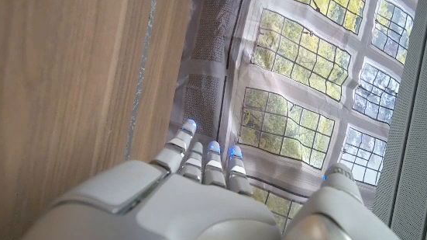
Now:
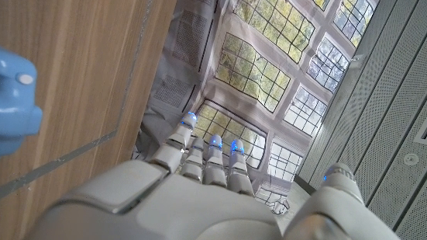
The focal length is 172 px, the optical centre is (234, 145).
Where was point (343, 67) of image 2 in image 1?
[395, 90]
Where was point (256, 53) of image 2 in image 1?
[288, 103]
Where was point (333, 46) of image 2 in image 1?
[378, 70]
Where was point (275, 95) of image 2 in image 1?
[320, 146]
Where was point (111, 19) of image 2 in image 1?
[46, 141]
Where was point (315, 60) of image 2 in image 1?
[358, 91]
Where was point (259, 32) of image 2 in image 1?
[286, 77]
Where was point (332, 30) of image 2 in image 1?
[371, 53]
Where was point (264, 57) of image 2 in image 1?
[298, 104]
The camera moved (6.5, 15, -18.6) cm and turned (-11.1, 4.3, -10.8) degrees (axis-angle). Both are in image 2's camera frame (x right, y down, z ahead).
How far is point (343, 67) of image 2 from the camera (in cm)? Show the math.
Match in image 1: (395, 90)
Lens distortion: small, but non-square pixels can throw off triangulation
Depth ~ 86.1 cm
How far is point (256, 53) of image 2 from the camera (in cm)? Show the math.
Match in image 1: (288, 103)
Lens distortion: small, but non-square pixels can throw off triangulation
Depth ~ 69.8 cm
